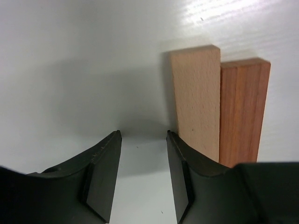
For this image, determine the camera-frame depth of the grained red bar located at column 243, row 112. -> ~12.3 cm
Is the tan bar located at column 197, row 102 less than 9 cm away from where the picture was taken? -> no
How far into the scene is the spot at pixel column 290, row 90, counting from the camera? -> ~12.9 cm
